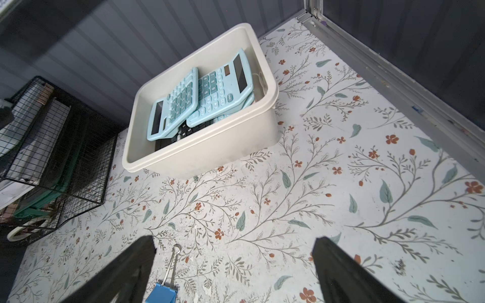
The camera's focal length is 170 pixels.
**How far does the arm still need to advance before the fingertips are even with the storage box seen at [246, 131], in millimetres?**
Approximately 196 mm.

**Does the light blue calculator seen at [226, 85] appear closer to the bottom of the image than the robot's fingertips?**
No.

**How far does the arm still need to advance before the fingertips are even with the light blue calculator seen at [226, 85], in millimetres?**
Approximately 278 mm.

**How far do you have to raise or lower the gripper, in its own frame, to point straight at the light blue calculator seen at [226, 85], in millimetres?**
The gripper's vertical error to the light blue calculator seen at [226, 85], expressed in its own frame, is 43 mm up.

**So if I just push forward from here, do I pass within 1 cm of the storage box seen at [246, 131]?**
no

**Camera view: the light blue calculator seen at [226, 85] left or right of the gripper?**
For the light blue calculator seen at [226, 85], it's left.

